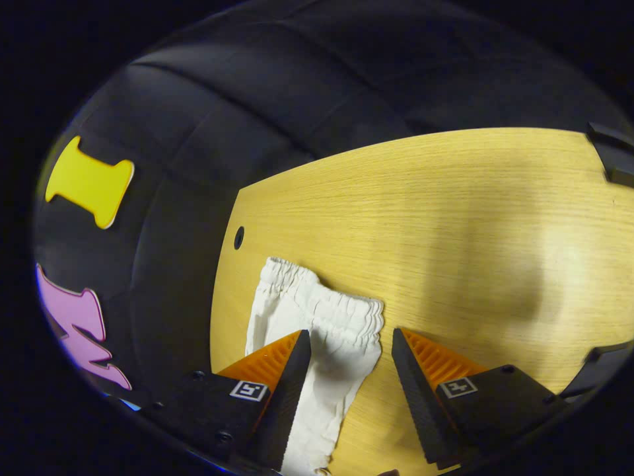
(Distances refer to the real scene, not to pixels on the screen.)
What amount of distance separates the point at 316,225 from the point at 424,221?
13.7cm

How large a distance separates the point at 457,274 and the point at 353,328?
0.296 feet

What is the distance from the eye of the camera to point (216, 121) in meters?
0.449

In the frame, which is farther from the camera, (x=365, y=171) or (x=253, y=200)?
(x=253, y=200)

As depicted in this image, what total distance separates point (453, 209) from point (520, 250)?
6.4 centimetres

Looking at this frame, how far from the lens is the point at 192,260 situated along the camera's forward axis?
0.488m

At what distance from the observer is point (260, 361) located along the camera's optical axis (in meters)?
0.096

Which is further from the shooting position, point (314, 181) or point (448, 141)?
point (314, 181)

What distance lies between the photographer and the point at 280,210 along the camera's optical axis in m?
0.350

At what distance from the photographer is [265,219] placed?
384mm

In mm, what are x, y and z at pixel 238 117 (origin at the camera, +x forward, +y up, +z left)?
(478, 384, 234)

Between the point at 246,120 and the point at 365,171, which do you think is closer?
the point at 365,171

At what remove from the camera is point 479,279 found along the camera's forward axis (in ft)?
0.343

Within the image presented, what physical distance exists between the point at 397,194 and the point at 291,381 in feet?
0.607

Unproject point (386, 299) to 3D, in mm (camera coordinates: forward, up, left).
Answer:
(153, -55, -54)

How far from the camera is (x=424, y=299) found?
130mm

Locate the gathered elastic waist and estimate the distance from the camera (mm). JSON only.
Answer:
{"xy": [328, 311], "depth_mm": 161}

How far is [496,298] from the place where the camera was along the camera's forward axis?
3.58 inches
